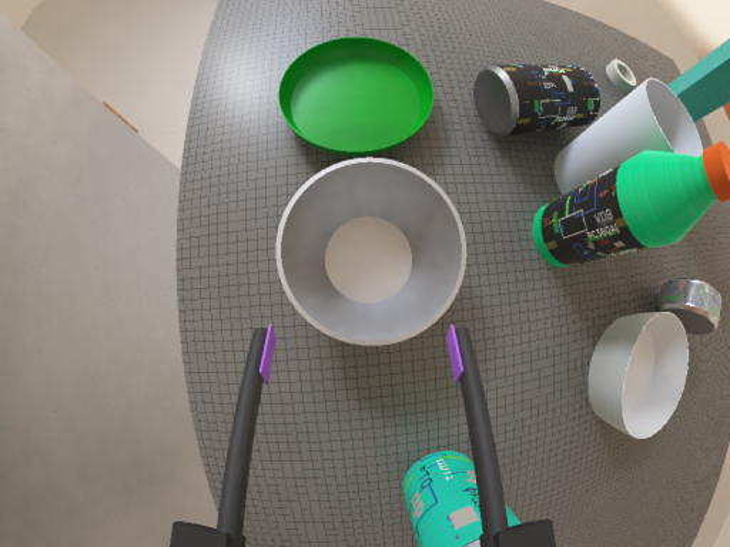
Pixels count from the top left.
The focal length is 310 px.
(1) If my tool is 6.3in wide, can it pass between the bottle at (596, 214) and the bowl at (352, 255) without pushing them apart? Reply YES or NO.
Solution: NO
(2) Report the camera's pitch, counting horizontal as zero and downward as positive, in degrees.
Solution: 84
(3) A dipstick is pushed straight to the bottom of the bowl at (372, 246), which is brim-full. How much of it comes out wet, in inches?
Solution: 2.1
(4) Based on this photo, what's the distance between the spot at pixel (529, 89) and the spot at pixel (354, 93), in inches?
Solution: 6.1
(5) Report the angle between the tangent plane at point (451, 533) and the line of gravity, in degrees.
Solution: 0
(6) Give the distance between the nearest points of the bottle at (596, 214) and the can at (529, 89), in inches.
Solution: 2.5
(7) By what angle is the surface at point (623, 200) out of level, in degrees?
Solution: 90
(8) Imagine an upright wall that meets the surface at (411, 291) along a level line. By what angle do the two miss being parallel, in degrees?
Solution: 31
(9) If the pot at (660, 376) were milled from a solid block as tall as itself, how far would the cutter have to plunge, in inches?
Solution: 1.9
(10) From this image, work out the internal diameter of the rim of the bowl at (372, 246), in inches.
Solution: 4.4
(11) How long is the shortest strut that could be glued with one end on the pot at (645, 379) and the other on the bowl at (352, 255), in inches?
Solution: 6.9
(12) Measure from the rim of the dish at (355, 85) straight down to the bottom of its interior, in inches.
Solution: 0.8
